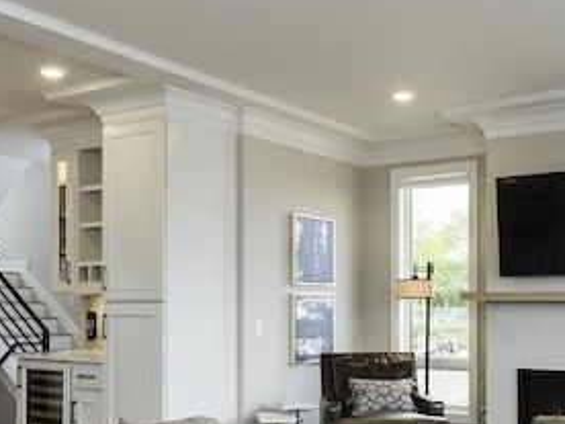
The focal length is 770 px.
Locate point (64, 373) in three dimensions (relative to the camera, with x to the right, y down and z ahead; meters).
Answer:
(-1.58, 1.20, 5.82)

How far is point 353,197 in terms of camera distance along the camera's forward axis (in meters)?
6.90

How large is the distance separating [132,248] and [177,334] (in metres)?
0.67

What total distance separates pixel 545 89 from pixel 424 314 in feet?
7.66

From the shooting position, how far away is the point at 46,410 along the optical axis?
5996mm

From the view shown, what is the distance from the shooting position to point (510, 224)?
5.50 metres

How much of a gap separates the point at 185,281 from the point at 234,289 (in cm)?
50

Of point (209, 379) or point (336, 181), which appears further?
point (336, 181)

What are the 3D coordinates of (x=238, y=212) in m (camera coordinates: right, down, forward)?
(-0.31, 0.01, 5.79)

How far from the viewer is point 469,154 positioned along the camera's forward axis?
6.36 metres

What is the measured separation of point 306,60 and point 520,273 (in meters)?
2.20

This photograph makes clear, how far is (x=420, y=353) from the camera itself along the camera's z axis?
6.61 meters

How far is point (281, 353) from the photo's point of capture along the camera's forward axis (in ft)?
19.7

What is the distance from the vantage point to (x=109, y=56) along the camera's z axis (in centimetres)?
456

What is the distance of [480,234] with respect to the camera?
625 centimetres

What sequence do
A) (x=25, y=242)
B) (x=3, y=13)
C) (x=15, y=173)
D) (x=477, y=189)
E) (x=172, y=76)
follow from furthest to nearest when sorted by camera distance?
(x=25, y=242)
(x=15, y=173)
(x=477, y=189)
(x=172, y=76)
(x=3, y=13)

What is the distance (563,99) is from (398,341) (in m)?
2.57

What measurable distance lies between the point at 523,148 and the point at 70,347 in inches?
221

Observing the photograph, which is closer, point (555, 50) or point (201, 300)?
point (555, 50)

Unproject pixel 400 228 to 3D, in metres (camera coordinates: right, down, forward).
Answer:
(1.03, 0.15, 6.73)

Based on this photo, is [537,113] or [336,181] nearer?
[537,113]

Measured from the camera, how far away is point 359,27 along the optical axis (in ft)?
13.5

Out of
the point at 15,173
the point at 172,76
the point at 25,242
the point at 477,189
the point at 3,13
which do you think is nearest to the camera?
the point at 3,13
